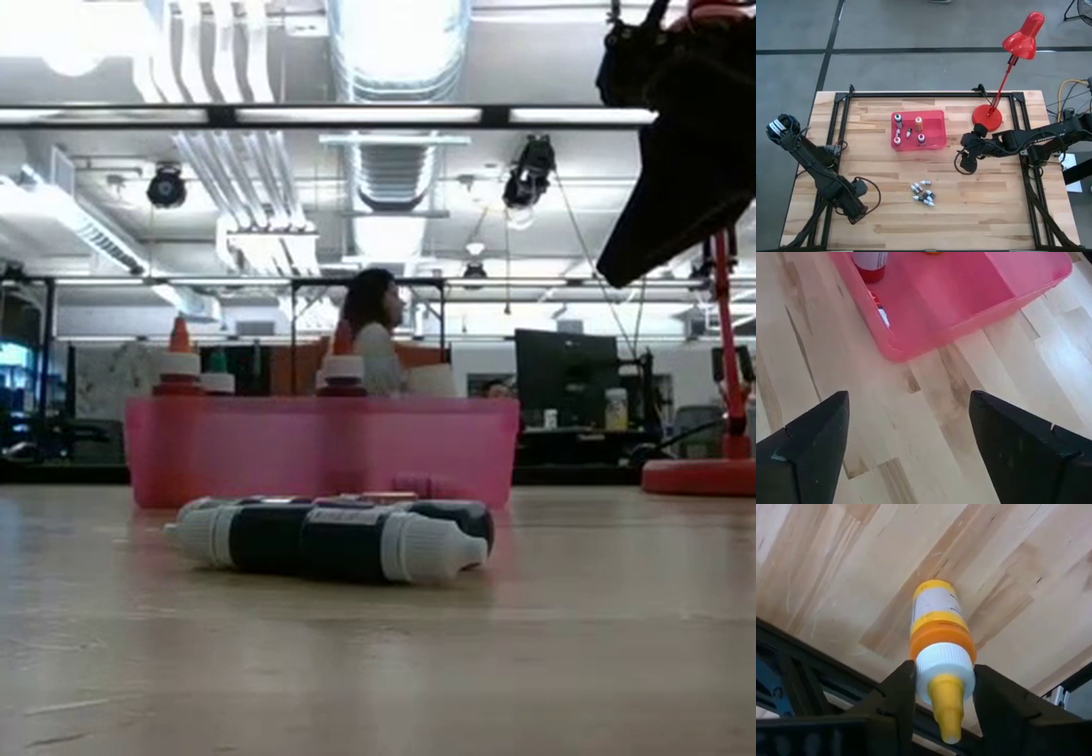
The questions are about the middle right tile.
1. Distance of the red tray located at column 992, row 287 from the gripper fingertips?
0.245m.
